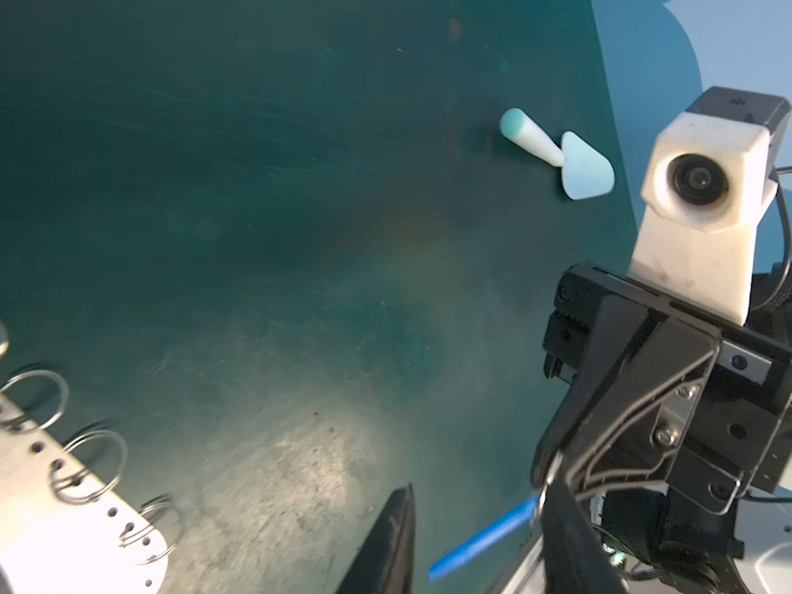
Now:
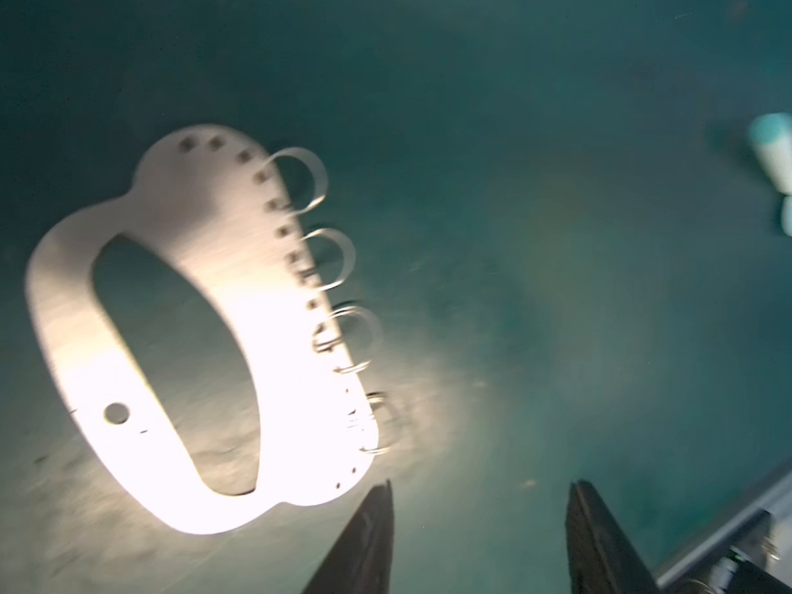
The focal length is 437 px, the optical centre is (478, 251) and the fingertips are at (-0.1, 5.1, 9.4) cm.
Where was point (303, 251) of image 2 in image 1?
[4, 402]
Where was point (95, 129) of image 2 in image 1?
out of view
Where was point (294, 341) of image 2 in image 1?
[21, 491]
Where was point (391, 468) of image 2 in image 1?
[197, 562]
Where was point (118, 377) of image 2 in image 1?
out of view
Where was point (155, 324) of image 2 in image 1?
out of view
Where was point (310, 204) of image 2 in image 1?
out of view
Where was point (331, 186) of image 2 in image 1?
[12, 329]
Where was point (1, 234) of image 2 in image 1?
out of view
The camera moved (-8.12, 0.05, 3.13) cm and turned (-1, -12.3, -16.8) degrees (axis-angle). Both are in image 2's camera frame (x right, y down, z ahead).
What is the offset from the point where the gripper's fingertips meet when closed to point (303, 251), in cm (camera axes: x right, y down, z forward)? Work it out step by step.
Match in image 1: (4, 402)
Lens distortion: small
With the camera's turn undone = (4, 402) rotated by (1, 12.3, 16.8) degrees = (155, 262)
Parallax in x = 155 - 303 = -148 px
Pixels from centre = 155 - 478 = -323 px
Depth = (focal length × move right - pixels from centre × move ahead) / parallax = (437 × (-8.12) - (-323) × 3.13) / (-148) = (-3548.44 - (-1010.99)) / (-148) = -2537.45 / (-148) = 17.1 cm
Right of the camera = (x - centre x) × depth / focal length = (303 - 478) × 17.1 / 437 = -6.8 cm
Down from the camera = (y - centre y) × depth / focal length = (251 - 251) × 17.1 / 437 = 0.0 cm
Offset = (right, down, depth) - fingertips = (-6.8, 0.0, 17.1) - (-0.1, 5.1, 9.4) = (-6.7, -5.1, 7.7) cm
If I closed now, would that point be between the fingertips? no
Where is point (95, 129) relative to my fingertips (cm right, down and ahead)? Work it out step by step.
Match in image 1: out of view, so can't triangulate
Depth by eye ≈ 13.6 cm
Right of the camera ≈ -11.9 cm
Down from the camera ≈ -3.6 cm
Offset = (right, down, depth) - fingertips = (-11.9, -3.6, 13.6) - (-0.1, 5.1, 9.4) = (-11.8, -8.7, 4.2) cm
If I closed now, would that point be between the fingertips? no
